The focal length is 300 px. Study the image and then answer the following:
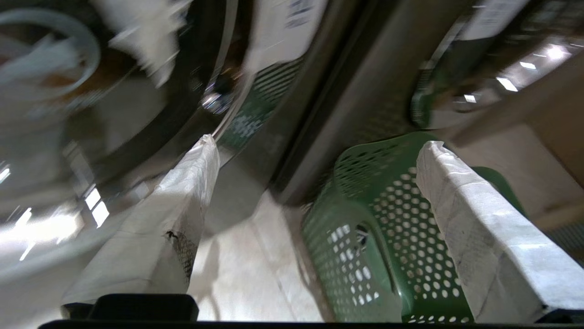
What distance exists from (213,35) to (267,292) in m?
0.561

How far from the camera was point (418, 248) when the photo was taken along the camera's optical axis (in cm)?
66.3

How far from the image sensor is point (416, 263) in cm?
66.7

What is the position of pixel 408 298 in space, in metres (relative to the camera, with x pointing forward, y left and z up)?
(0.672, -0.268, -0.295)

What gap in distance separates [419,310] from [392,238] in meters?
0.166

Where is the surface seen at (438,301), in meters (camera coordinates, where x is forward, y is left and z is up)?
(0.601, -0.301, -0.271)

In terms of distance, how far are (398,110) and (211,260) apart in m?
0.493

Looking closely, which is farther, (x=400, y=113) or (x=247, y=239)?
(x=247, y=239)

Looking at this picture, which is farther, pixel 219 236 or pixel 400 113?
pixel 219 236

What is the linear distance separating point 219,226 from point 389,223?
40.9 cm

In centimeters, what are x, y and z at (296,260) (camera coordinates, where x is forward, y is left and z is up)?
(71.1, -1.5, -22.0)

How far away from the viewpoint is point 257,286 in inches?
26.11

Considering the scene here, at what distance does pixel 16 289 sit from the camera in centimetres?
39.0

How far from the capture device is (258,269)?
2.230 ft

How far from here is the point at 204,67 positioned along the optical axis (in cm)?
28.8

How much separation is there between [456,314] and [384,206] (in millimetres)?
268

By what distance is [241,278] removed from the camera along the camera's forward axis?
662 millimetres

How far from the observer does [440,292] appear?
60.1 centimetres

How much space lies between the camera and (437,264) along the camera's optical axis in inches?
24.27

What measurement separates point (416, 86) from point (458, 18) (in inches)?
4.57
